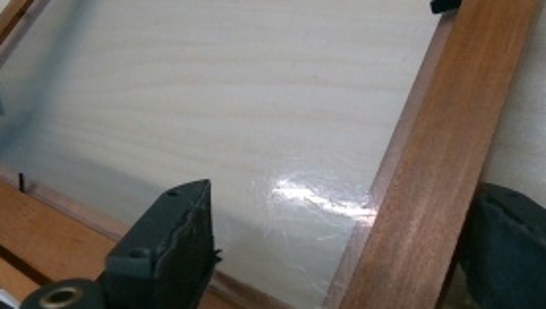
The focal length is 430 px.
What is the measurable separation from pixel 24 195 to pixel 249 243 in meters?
0.079

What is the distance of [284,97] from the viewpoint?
0.548 ft

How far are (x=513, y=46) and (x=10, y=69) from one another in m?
0.297

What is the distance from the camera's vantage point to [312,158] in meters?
0.152

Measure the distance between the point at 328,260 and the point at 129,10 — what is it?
18.1 cm

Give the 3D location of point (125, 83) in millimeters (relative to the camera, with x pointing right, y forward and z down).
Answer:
(-73, 221, -35)

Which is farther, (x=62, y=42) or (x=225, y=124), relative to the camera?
(x=62, y=42)

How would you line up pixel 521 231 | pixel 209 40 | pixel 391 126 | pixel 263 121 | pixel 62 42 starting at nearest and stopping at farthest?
pixel 521 231, pixel 391 126, pixel 263 121, pixel 209 40, pixel 62 42

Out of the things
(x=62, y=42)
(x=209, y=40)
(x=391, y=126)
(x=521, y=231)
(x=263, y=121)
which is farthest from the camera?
(x=62, y=42)

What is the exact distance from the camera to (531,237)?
0.214 ft

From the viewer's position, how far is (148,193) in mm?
188

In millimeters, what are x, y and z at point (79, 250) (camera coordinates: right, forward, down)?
(-54, 123, 28)

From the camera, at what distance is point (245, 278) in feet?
0.491

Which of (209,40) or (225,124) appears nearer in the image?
(225,124)

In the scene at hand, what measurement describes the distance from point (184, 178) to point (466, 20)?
121mm

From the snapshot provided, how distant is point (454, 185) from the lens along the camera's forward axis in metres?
0.086

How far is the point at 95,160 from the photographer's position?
21.4cm

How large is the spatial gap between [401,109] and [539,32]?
0.046m

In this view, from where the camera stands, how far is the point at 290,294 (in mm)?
139

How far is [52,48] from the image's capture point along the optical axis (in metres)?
0.271

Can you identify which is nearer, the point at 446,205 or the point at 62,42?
the point at 446,205

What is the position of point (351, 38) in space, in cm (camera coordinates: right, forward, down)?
(3.0, 16.0, -4.3)
